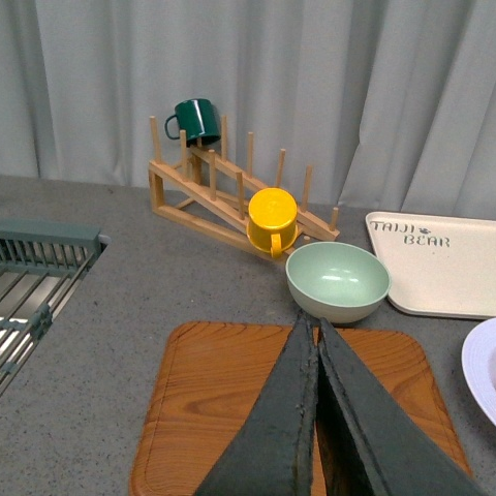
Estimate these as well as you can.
1. gripper aperture needed for the yellow mug located at <273, 219>?
1. 2.0cm 2. 1.1cm 3. 6.7cm 4. 3.6cm
3. 6.7cm
2. Say how far the dark green mug located at <194, 120> is from the wooden rack located at <210, 193>.
1. 14.1cm 2. 21.2cm
1. 14.1cm
3. what length is the yellow mug located at <273, 219>
1. 2.7cm 2. 5.1cm 3. 1.4cm 4. 9.8cm
4. 9.8cm
4. From where this photo was taken, how far away is the yellow mug located at <273, 219>?
1. 108.8cm 2. 56.0cm 3. 28.8cm 4. 14.8cm
2. 56.0cm
